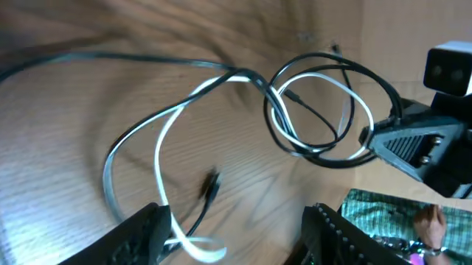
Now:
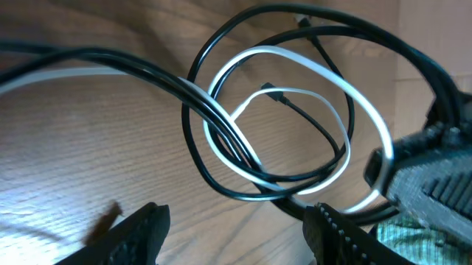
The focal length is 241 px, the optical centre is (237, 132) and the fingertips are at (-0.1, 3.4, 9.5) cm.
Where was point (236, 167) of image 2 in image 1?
[289, 136]
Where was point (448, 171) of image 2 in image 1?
[395, 136]
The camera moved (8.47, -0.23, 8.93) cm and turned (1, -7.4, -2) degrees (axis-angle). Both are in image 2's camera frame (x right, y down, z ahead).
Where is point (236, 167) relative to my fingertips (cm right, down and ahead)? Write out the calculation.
In image 1: (289, 136)
Lens distortion: small
Corrected for the turn = (289, 136) rotated by (-1, 7.4, 2) degrees = (322, 143)
Shift in x = 322 - 236 = 86 px
Pixels from centre = 322 - 237 = 85 px
Depth = (focal length * move right - pixels from centre * move ahead) / shift = (241 * 8.47 - 85 * 8.93) / 86 = (2041.27 - 759.05) / 86 = 1282.22 / 86 = 14.9 cm
Right of the camera = (x - centre x) * depth / focal length = (236 - 237) * 14.9 / 241 = -0.1 cm
Down from the camera = (y - centre y) * depth / focal length = (167 - 132) * 14.9 / 241 = 2.2 cm
Offset = (right, down, depth) - fingertips = (-0.1, 2.2, 14.9) - (-0.1, 3.4, 9.5) = (0.0, -1.2, 5.4) cm
Between the fingers? no
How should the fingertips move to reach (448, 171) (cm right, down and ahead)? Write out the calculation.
In image 1: (395, 136)
Lens distortion: small
Corrected for the turn = (395, 136) rotated by (-1, 7.4, 2) degrees = (444, 148)
Shift in y = 148 - 171 = -23 px
Pixels from centre = 148 - 132 = 16 px
Depth = (focal length * move down - pixels from centre * move ahead) / shift = (241 * (-0.23) - 16 * 8.93) / (-23) = (-55.43 - 142.88) / (-23) = -198.31 / (-23) = 8.6 cm
Right of the camera = (x - centre x) * depth / focal length = (448 - 237) * 8.6 / 241 = 7.5 cm
Down from the camera = (y - centre y) * depth / focal length = (171 - 132) * 8.6 / 241 = 1.4 cm
Offset = (right, down, depth) - fingertips = (7.5, 1.4, 8.6) - (-0.1, 3.4, 9.5) = (7.6, -2.0, -0.9) cm
Between the fingers? no
